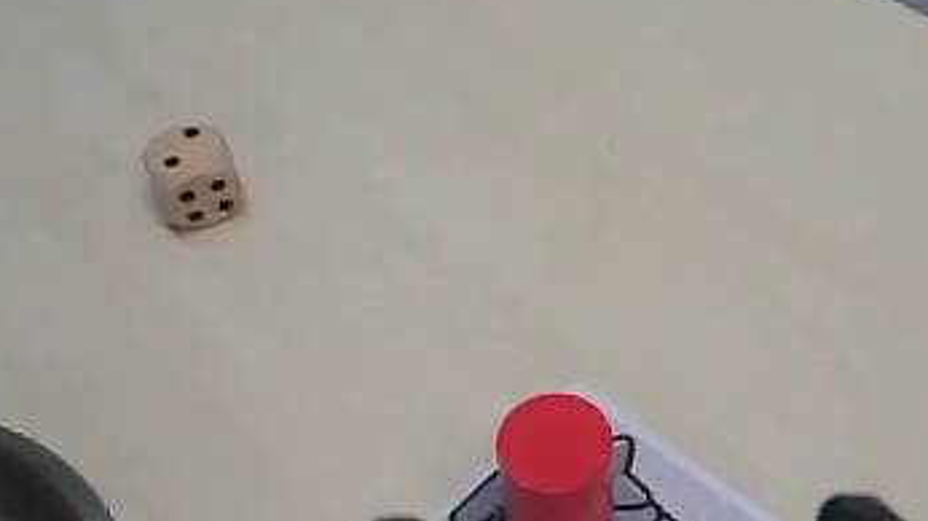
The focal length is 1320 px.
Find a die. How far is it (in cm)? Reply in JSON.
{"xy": [191, 173], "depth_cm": 49.4}
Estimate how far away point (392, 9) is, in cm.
59.4
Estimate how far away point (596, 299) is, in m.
0.49
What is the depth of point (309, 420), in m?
0.45
